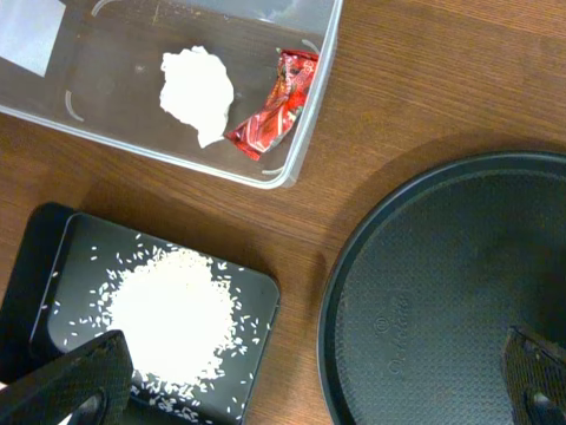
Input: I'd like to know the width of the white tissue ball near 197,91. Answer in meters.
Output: The white tissue ball near 197,91 has a width of 0.075 m.
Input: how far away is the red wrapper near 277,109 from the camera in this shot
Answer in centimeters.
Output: From the viewpoint of this photo, the red wrapper near 277,109 is 37.0 cm away.
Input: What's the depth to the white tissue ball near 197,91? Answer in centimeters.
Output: The white tissue ball near 197,91 appears at a camera distance of 38.7 cm.
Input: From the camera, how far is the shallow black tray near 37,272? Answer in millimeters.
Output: From the lens, the shallow black tray near 37,272 is about 405 mm away.
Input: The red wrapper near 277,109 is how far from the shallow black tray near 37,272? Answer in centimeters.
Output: Straight-line distance, the shallow black tray near 37,272 to the red wrapper near 277,109: 31.0 cm.
